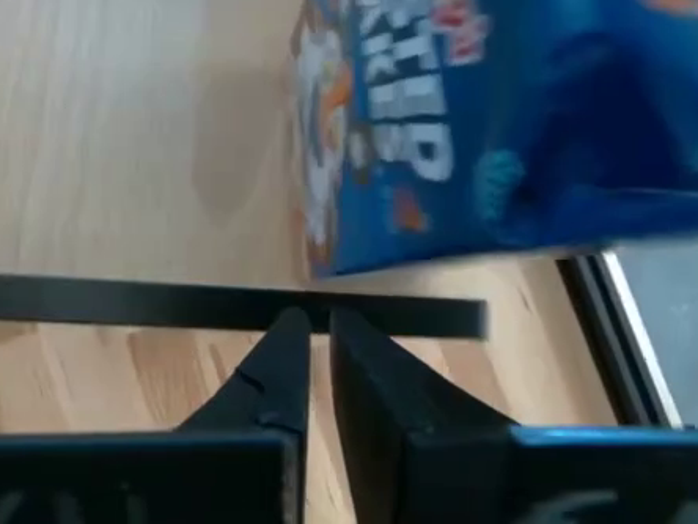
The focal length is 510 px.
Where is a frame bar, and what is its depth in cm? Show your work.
Position in the image: (79, 291)
Edges: (124, 325), (126, 281)
Size in the image = √((126 − 124)² + (325 − 281)²) = 44 px
Real size ≈ 1.0 cm
Distance from the camera = focal length × real size ÷ size in the image = 510 × 1.0 ÷ 44 = 11.6 cm
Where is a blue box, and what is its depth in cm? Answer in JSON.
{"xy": [519, 115], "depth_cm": 5.0}
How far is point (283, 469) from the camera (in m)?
0.036
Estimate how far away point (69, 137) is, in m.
0.158
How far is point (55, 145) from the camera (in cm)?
15.7
